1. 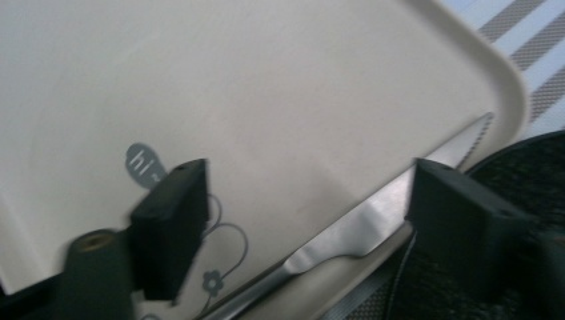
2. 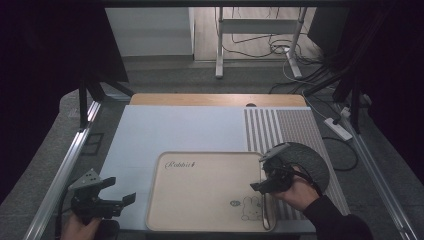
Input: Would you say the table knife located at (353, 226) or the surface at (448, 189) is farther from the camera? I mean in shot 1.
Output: the table knife located at (353, 226)
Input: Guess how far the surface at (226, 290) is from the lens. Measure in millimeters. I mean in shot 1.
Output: ~145 millimetres
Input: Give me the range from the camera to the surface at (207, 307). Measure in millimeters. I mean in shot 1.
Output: ~143 millimetres
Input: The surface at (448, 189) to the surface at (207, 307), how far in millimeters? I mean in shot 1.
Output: ~124 millimetres
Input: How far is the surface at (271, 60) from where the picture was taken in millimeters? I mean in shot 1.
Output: ~171 millimetres
